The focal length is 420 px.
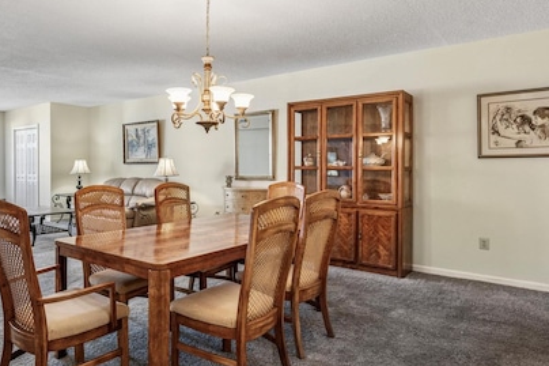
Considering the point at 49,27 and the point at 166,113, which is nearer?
the point at 49,27

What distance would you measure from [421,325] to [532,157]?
208 centimetres

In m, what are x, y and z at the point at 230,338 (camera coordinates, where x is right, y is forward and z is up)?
(-0.22, 2.00, -0.74)

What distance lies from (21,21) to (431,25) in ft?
11.6

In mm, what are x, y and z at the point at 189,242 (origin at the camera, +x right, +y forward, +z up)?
(-515, 2455, -355)

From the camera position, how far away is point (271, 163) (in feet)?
18.7

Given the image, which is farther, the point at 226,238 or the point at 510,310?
the point at 510,310

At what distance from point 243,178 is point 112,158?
343cm

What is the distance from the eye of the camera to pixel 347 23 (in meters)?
3.70

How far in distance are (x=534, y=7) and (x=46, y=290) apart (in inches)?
185

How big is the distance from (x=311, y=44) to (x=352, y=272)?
2402mm

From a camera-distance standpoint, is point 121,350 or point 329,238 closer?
point 121,350

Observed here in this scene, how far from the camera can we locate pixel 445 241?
4600 mm

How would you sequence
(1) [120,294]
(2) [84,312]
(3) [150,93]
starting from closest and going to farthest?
(2) [84,312] < (1) [120,294] < (3) [150,93]

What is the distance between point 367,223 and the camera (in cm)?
459

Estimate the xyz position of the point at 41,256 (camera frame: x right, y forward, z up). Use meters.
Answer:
(-2.81, 4.74, -0.89)

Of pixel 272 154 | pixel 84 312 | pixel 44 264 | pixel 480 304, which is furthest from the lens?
pixel 272 154

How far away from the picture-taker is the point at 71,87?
6.19 metres

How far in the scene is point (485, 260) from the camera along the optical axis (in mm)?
4419

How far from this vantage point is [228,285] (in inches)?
96.2

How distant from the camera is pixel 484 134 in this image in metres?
4.34

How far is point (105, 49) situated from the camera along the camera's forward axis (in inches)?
166

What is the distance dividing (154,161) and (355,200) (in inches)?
157
